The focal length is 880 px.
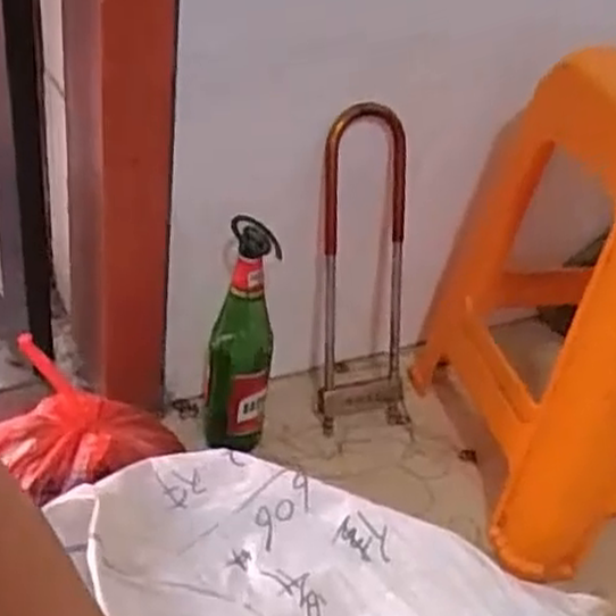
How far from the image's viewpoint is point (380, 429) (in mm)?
1091

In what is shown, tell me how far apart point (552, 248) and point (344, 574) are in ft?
1.769

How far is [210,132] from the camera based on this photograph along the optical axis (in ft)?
3.211

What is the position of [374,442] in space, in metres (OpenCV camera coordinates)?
(0.080, 0.163, 1.070)

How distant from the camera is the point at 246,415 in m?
0.972

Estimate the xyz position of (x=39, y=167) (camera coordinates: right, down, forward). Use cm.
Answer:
(-31.3, -16.4, 101.6)

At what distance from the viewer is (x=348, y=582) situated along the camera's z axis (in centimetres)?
77.8

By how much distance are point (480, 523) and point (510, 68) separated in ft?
1.651

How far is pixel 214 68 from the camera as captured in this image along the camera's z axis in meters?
0.855

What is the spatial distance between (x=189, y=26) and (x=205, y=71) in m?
0.077

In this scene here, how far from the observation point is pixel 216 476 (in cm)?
82.6

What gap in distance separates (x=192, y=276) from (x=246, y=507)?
1.618ft

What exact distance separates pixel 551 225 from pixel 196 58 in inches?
19.40

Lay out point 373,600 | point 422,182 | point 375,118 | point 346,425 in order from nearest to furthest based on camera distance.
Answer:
point 373,600
point 375,118
point 346,425
point 422,182

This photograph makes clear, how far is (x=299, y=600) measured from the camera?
753 millimetres

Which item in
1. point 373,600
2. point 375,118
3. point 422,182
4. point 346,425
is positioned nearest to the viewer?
point 373,600

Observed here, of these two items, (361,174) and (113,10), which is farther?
(361,174)

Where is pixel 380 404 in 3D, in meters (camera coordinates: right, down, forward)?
(0.089, 0.120, 1.106)

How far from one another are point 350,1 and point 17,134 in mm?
465

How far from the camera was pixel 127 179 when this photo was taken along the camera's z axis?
113.2 cm

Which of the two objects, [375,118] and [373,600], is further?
[375,118]

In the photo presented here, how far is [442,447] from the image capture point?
109.1 centimetres

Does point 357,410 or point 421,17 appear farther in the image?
point 357,410
